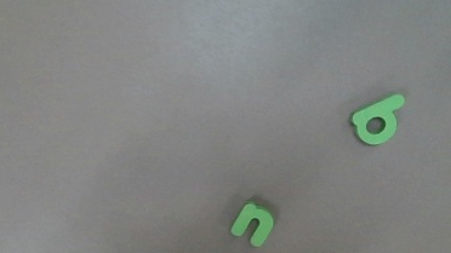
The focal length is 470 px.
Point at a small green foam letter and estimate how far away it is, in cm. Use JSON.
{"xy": [251, 212], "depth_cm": 30.9}
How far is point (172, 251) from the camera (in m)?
0.325
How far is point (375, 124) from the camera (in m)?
0.296
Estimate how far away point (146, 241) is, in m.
0.325
